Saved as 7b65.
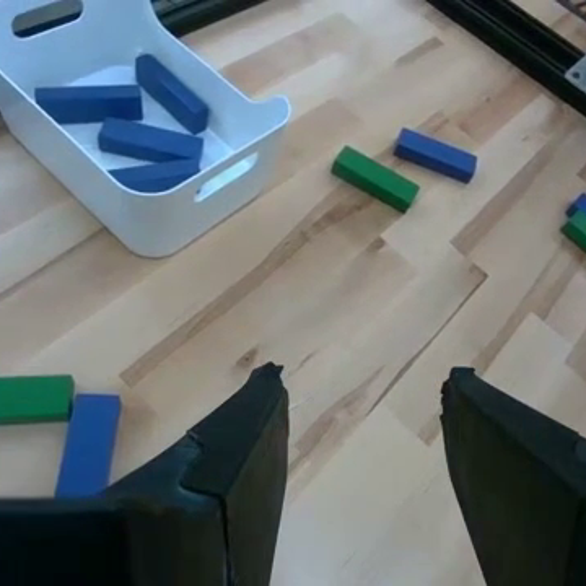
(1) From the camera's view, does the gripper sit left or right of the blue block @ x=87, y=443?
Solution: right
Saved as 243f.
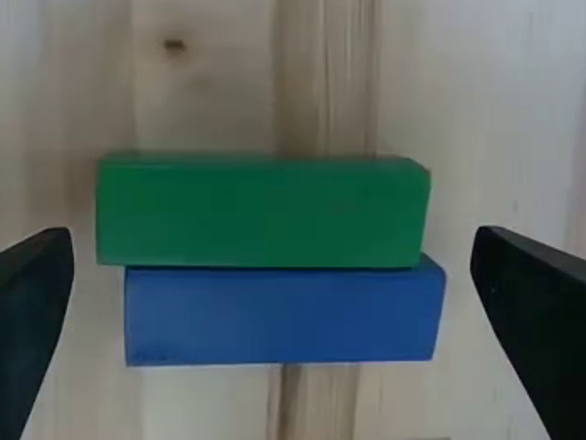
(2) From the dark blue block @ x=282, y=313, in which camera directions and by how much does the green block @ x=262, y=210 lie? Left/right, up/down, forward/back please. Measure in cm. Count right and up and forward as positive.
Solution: [-0.5, +2.4, -0.5]
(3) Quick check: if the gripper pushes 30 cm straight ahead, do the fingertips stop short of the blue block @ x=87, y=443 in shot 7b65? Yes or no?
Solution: no
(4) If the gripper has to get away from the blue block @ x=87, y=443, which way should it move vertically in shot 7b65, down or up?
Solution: up
